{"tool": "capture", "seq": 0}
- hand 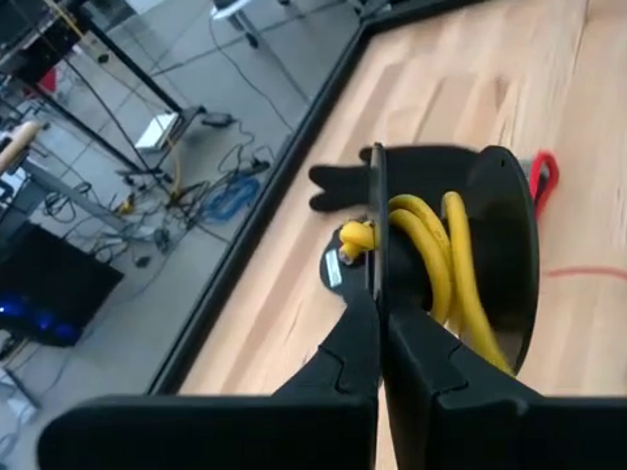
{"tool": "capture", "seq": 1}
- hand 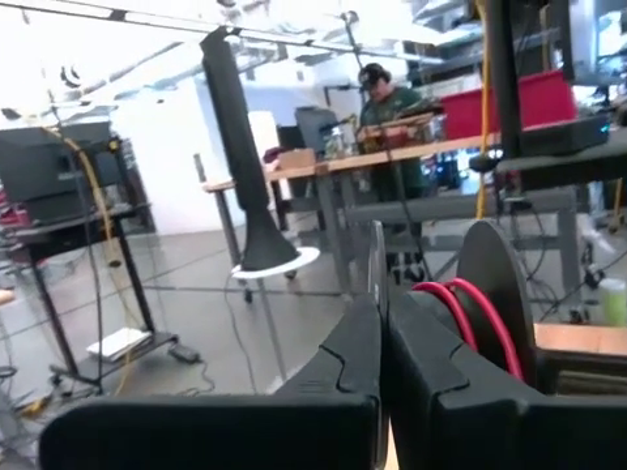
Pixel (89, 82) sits 16.8 ft from the camera.
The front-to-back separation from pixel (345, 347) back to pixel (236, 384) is 7.0 ft.
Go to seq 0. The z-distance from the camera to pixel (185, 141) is 9.7 ft.
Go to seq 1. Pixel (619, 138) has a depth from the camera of 2.5 ft.
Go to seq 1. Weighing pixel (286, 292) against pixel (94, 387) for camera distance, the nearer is pixel (94, 387).
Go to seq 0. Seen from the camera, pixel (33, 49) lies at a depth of 7.2 ft.
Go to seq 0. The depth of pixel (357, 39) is 1.9 ft.
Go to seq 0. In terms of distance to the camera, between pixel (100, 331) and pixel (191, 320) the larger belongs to pixel (100, 331).
